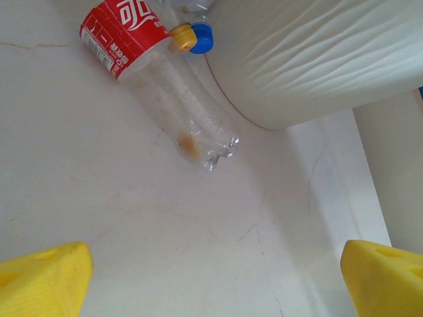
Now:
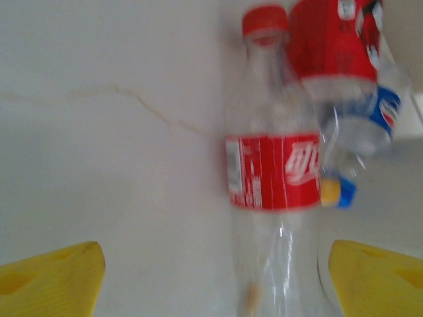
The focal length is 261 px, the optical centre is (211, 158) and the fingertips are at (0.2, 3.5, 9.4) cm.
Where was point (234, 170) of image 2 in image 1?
[98, 51]
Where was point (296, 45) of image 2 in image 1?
out of view
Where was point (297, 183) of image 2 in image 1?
[136, 27]
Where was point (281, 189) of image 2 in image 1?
[130, 38]
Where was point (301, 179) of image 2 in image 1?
[137, 23]
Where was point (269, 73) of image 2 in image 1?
out of view
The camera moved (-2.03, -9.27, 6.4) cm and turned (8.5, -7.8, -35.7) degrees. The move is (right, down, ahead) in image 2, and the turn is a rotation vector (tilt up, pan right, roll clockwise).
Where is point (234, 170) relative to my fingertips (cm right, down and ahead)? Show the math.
In image 1: (98, 51)
Lens distortion: small
Corrected for the turn = (98, 51) rotated by (-8.5, 7.8, 35.7) degrees = (205, 63)
Parallax in y = 63 - 170 = -107 px
Pixels from centre = 63 - 158 = -95 px
Depth = (focal length * move down - pixels from centre * move ahead) / parallax = (261 * (-9.27) - (-95) * 6.4) / (-107) = (-2419.47 - (-608)) / (-107) = -1811.47 / (-107) = 16.9 cm
Right of the camera = (x - centre x) * depth / focal length = (234 - 211) * 16.9 / 261 = 1.5 cm
Down from the camera = (y - centre y) * depth / focal length = (170 - 158) * 16.9 / 261 = 0.8 cm
From the fingertips = (right, down, depth) - fingertips = (1.5, 0.8, 16.9) - (0.2, 3.5, 9.4) = (1.3, -2.7, 7.5) cm
Between the fingers? no
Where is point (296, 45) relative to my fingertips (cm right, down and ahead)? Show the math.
In image 1: out of view, so can't triangulate
Depth ≈ 19.8 cm
Right of the camera = (x - centre x) * depth / focal length = (296 - 211) * 19.8 / 261 = 6.4 cm
Down from the camera = (y - centre y) * depth / focal length = (45 - 158) * 19.8 / 261 = -8.6 cm
From the fingertips = (right, down, depth) - fingertips = (6.4, -8.6, 19.8) - (0.2, 3.5, 9.4) = (6.2, -12.1, 10.4) cm
Between the fingers? no
